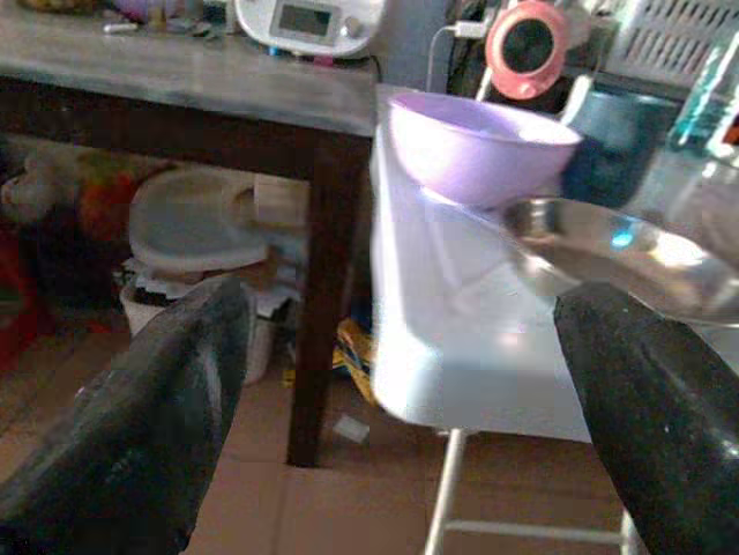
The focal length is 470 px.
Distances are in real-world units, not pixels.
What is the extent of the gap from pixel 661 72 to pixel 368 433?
841mm

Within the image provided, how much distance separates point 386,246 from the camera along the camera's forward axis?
0.269m

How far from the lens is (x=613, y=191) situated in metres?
0.346

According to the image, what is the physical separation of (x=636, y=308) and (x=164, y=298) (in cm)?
92.3

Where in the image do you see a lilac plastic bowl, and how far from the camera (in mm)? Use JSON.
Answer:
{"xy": [480, 145], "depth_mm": 276}

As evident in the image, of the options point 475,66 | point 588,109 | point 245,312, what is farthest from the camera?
point 475,66

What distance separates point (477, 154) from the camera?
281 mm

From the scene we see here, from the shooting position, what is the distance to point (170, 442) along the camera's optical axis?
64 mm

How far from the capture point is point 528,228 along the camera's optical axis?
0.943 ft

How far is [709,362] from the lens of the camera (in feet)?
0.218

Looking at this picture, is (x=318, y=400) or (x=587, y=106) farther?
(x=318, y=400)

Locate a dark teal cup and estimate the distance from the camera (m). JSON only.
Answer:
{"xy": [617, 145], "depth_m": 0.330}

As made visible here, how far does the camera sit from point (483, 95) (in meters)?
0.798

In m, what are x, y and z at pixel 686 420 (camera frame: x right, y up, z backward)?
(0.042, -0.020, -0.061)

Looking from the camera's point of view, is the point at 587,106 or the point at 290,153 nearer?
the point at 587,106

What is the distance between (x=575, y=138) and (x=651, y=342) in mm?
302

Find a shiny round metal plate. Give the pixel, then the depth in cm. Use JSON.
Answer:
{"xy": [624, 249], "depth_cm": 28.6}

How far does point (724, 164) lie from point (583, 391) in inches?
29.16

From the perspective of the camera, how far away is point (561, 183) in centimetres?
36.7

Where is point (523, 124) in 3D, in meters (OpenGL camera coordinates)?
(0.127, 0.119, -0.379)
